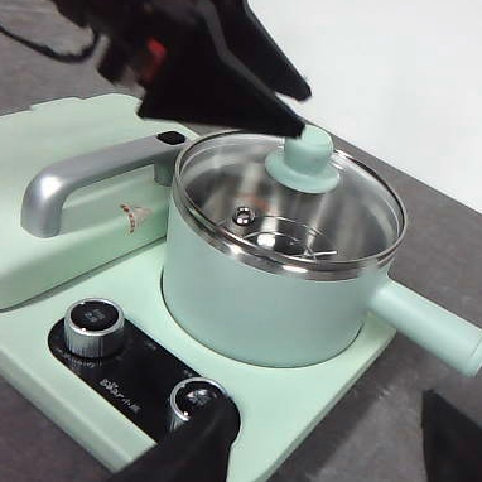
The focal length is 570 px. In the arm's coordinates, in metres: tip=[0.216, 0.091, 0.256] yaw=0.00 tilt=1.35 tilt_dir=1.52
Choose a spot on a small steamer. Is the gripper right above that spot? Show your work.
Small steamer: pixel (268, 290)
Spot straight below the gripper: below the picture
Offset right in the picture ≈ -0.009 m
Offset up in the picture ≈ 0.184 m
Picture right, in the arm's axes = (cos(yaw), sin(yaw)) = (cos(0.00), sin(0.00)) = (1.000, 0.000)
Picture up, in the arm's axes = (-sin(yaw), cos(yaw)) = (0.000, 1.000)
Move = offset right × picture right + offset up × picture up = -0.009 × (1.000, 0.000) + 0.184 × (0.000, 1.000) = (-0.009, 0.184) m
New position = tip + move = (0.216, 0.091) + (-0.009, 0.184) = (0.207, 0.275) m
Length of the move = √((-0.009)² + 0.184²) = 0.184 m
Lined up (within 0.02 m)? 0.184 ≥ 0.02, so no
